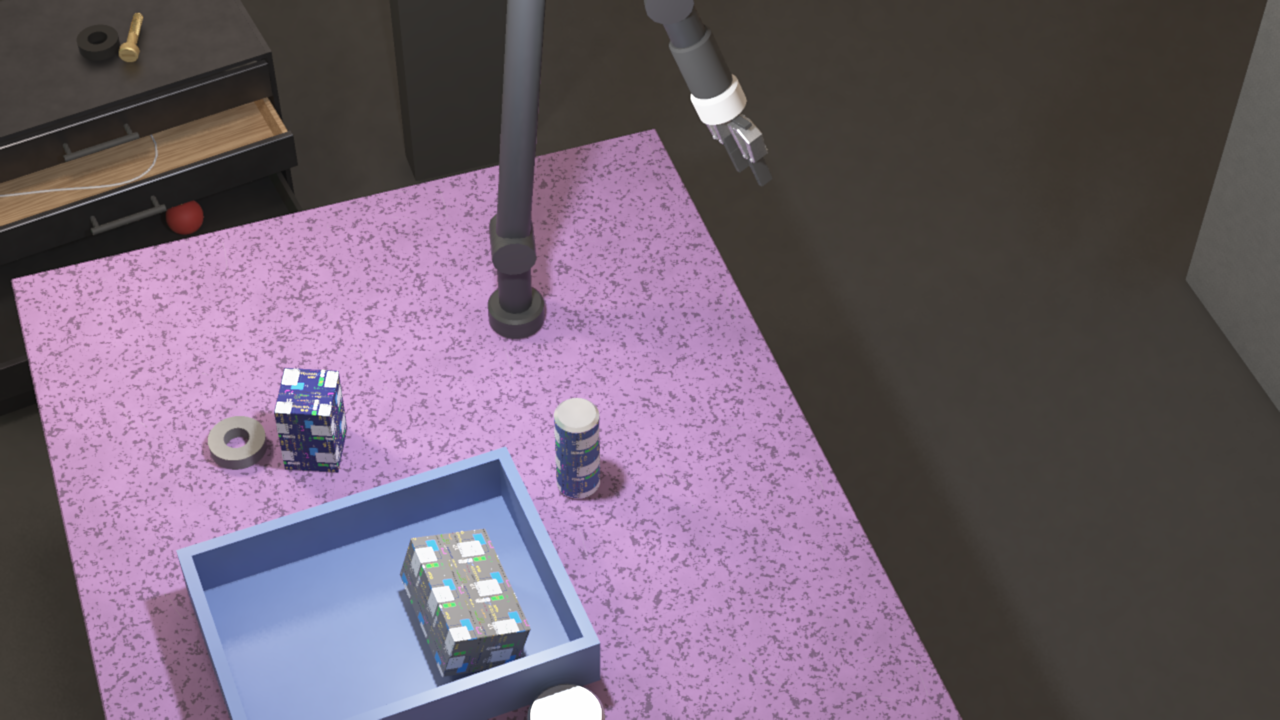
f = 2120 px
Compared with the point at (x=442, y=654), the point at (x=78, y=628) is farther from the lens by 0.82 meters.
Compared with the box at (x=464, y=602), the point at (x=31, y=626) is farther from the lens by 0.81 meters.
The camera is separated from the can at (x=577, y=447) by 2.48 meters.
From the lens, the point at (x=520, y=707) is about 2.37 meters away.
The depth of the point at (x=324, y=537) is 2.48 meters.
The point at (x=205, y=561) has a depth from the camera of 2.43 meters.
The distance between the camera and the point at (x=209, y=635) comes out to 2.34 meters.
